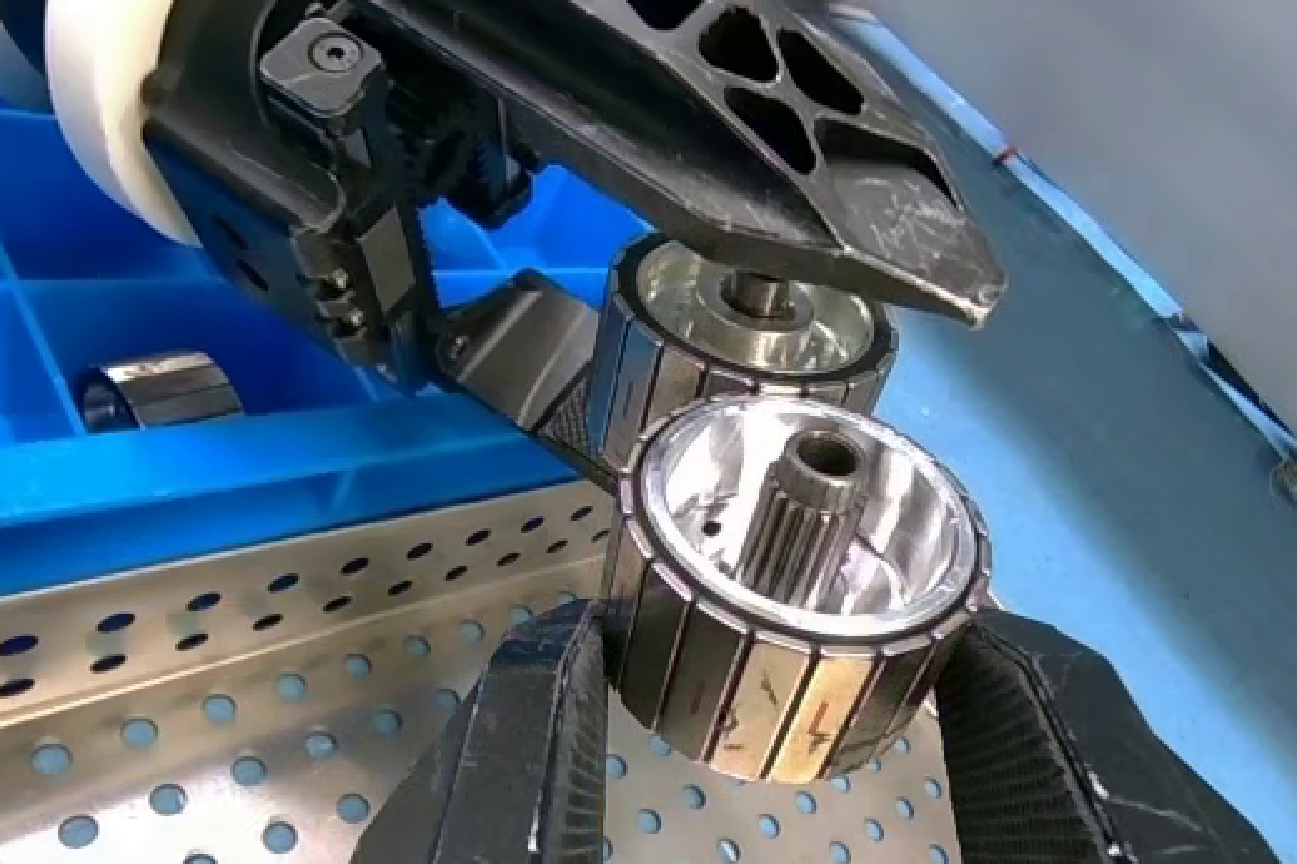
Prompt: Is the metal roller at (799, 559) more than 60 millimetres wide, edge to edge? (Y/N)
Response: N.

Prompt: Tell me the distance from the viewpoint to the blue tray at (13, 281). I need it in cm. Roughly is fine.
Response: 18

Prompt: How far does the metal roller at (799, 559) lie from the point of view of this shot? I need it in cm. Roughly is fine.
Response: 8

